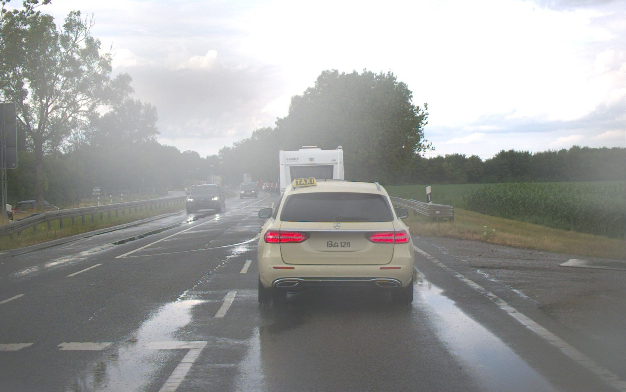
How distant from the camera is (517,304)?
13.5 metres

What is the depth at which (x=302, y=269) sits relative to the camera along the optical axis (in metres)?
12.2

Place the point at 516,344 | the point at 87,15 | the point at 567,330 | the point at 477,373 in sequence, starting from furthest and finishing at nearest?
the point at 87,15 → the point at 567,330 → the point at 516,344 → the point at 477,373

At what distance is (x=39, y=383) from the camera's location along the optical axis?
27.7ft

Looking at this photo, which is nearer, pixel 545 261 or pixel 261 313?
pixel 261 313

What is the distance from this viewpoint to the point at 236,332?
11272 mm

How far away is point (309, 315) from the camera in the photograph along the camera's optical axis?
12248 mm

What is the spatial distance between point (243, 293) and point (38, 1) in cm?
3288

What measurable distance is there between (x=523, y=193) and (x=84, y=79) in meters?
24.2

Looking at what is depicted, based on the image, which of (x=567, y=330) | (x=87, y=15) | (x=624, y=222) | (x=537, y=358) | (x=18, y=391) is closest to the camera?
(x=18, y=391)

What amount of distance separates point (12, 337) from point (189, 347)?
1.96 m

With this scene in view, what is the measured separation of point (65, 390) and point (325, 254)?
4670mm

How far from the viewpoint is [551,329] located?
1123cm

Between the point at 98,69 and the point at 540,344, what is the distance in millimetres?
49058

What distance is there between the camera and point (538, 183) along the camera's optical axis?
58.6 m

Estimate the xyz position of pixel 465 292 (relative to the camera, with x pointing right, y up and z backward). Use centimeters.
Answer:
(202, -131, -1467)

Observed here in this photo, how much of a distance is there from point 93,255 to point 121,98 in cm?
3625

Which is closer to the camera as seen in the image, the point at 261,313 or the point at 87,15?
the point at 261,313

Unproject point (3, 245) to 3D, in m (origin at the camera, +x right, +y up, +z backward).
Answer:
(-8.05, -1.38, -29.24)

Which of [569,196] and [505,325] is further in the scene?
[569,196]

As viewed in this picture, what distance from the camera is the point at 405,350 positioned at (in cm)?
1004

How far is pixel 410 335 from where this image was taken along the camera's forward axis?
11.2m

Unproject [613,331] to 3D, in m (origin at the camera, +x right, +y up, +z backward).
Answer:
(3.09, -1.41, -11.41)
